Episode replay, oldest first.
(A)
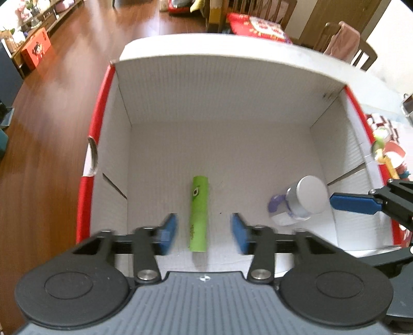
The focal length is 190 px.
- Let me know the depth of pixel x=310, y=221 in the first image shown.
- Estimated at 216 millimetres.
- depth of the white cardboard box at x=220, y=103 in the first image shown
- It's roughly 220 millimetres from the lens.
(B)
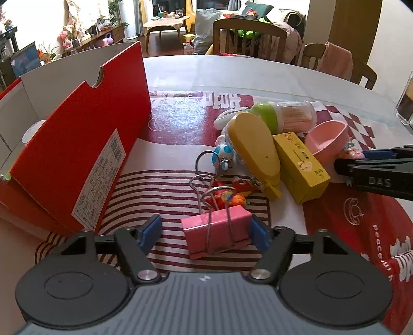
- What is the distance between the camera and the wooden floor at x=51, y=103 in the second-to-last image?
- Its depth is about 1089 millimetres.
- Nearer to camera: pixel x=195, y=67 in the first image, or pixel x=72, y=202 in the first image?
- That's pixel x=195, y=67 in the first image.
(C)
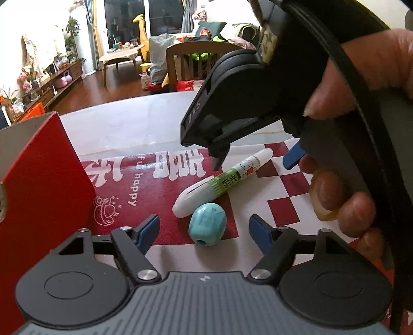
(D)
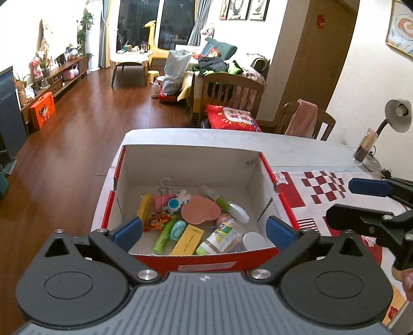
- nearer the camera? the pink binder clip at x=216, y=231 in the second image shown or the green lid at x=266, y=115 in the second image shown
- Pretty sure it's the pink binder clip.
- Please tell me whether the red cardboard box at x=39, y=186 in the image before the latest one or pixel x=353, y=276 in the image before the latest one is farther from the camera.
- I think the red cardboard box at x=39, y=186 in the image before the latest one.
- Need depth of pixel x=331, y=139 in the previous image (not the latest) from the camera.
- I'd estimate 71 millimetres.
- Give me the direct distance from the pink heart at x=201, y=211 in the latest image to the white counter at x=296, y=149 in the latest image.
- Somewhere around 475 millimetres.
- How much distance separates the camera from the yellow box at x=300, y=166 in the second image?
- Around 164 millimetres.
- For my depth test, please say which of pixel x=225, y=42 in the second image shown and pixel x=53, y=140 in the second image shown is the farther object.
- pixel x=225, y=42 in the second image shown
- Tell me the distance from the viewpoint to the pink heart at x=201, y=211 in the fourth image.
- Roughly 359 millimetres from the viewpoint.
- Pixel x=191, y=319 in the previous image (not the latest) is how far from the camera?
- Around 38 millimetres.
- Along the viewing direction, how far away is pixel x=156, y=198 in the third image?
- The camera is 196 millimetres from pixel x=156, y=198 in the third image.
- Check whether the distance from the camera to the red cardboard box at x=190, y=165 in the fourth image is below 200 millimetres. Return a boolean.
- False
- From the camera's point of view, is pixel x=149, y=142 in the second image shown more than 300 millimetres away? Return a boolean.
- False
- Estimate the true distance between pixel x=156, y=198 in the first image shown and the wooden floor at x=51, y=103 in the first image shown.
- Close to 1552 millimetres.
